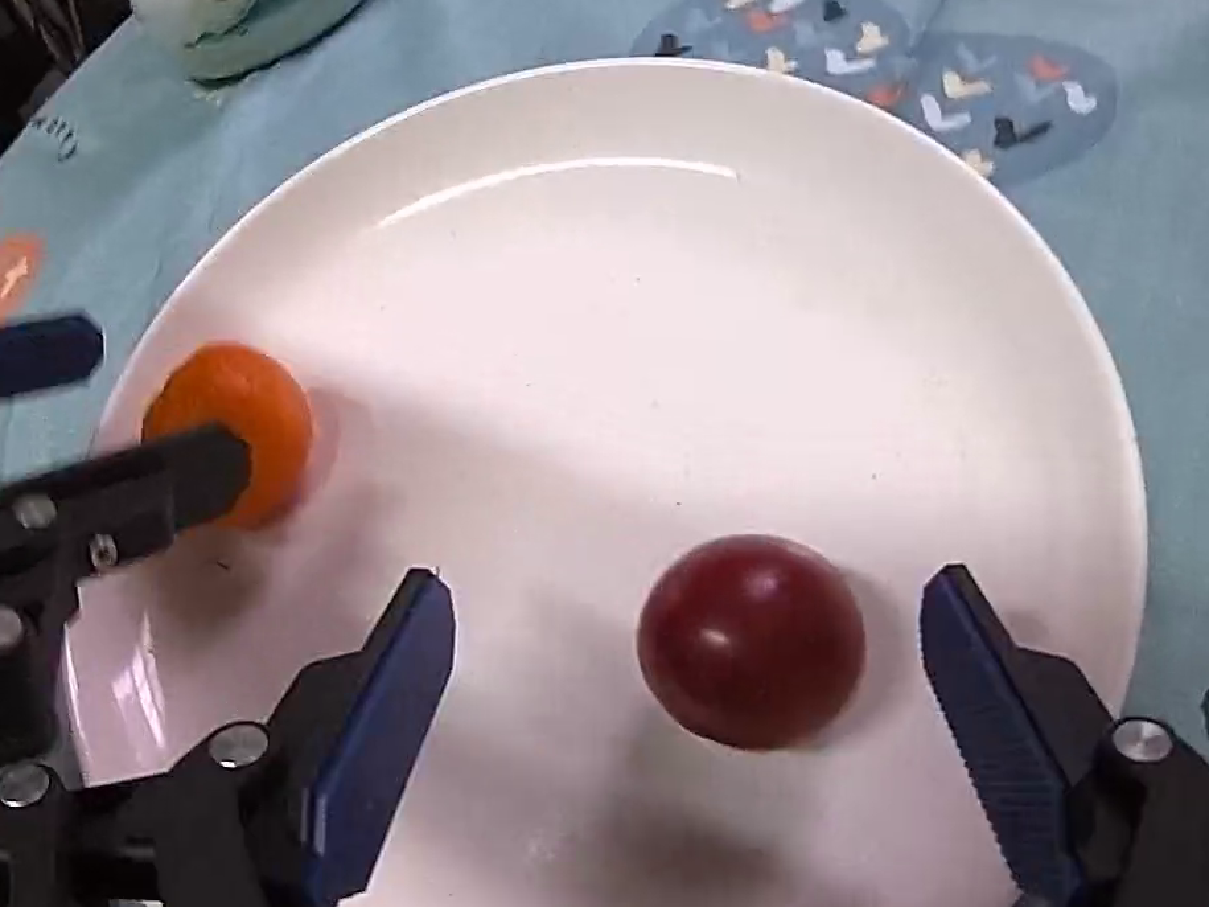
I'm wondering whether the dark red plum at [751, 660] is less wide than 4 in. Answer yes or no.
yes
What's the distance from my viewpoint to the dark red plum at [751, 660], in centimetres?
roughly 12.3 cm
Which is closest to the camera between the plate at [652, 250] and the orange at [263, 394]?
the orange
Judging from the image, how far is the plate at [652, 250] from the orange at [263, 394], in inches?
roughly 4.2 in
